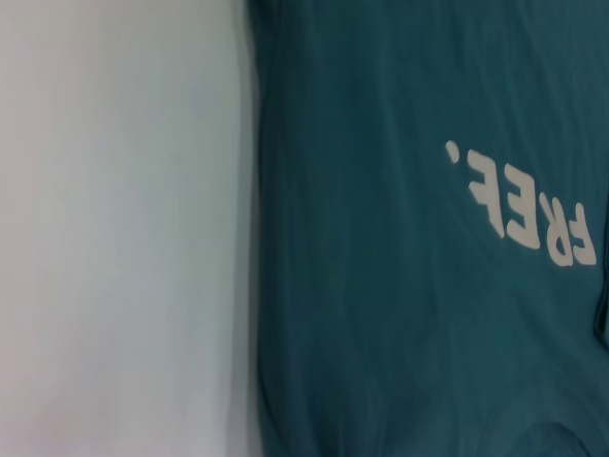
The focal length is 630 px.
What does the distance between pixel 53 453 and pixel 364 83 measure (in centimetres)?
22.7

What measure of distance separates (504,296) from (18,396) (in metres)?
0.28

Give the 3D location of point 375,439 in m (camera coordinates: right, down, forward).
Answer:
(0.031, 0.093, 0.279)

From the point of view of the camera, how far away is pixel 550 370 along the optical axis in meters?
0.40

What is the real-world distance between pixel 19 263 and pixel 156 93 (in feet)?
0.29

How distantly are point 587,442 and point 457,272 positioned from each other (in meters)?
0.16

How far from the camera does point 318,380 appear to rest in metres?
0.27

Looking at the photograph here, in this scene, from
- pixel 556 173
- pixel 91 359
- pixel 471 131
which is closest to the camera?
pixel 91 359

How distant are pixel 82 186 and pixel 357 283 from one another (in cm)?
13.7

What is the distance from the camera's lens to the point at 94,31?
23.8cm

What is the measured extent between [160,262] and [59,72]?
0.255 ft

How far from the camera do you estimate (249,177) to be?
276mm

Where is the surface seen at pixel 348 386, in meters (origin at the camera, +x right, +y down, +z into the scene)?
(0.019, 0.069, 0.275)

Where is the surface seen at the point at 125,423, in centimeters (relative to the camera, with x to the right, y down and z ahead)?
(-6.1, 6.7, 21.5)

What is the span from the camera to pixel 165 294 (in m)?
0.24

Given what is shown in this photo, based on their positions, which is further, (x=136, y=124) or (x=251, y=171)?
(x=251, y=171)

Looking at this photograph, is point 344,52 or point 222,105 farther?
point 344,52

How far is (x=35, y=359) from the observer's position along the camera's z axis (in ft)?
0.66

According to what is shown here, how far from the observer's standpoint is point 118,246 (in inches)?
8.94

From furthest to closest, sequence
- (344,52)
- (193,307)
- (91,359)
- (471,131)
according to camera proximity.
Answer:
(471,131)
(344,52)
(193,307)
(91,359)

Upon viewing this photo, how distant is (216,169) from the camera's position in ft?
0.87

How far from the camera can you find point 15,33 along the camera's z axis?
21.9 centimetres

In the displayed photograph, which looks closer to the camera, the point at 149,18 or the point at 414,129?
the point at 149,18
